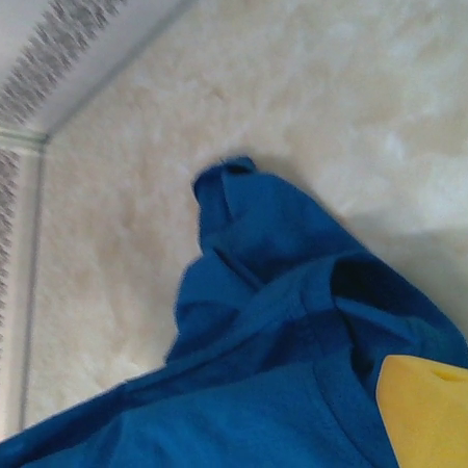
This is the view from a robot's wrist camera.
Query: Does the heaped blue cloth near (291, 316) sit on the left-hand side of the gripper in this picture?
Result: no
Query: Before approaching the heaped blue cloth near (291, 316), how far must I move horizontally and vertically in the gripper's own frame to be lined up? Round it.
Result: You'd move 0.06 m to the right and 0.06 m down.
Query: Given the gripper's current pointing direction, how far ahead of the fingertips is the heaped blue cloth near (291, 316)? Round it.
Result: 0.10 m more.
